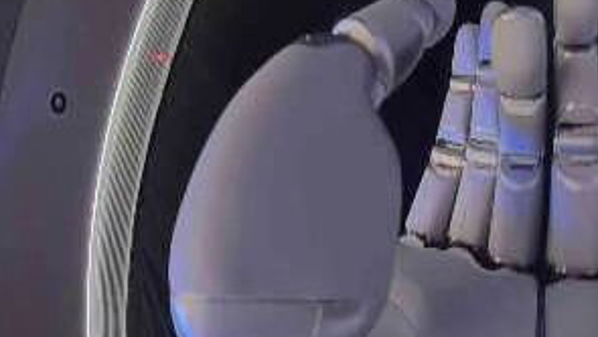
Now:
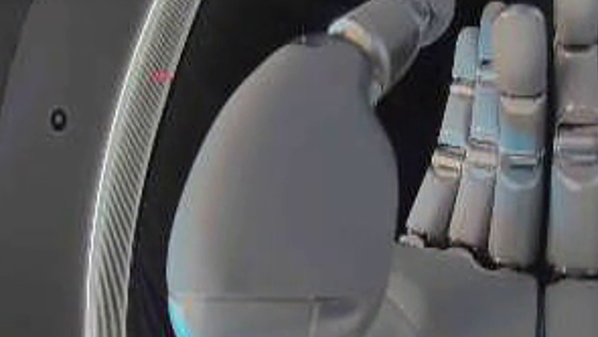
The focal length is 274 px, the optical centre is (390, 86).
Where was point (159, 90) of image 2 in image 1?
[159, 71]
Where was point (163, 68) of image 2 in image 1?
[162, 48]
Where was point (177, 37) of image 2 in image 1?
[176, 18]
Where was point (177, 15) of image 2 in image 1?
out of view
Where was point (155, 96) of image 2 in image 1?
[154, 77]
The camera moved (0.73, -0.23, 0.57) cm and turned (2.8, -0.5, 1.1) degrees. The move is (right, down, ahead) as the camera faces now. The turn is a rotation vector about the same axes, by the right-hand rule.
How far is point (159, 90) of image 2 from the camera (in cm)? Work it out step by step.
Same point in image 1: (159, 71)
Lens distortion: too large to triangulate
Depth by eye ≈ 102.3 cm
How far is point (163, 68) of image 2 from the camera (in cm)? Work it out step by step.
Same point in image 1: (162, 48)
Lens distortion: too large to triangulate
Depth by eye ≈ 105.1 cm
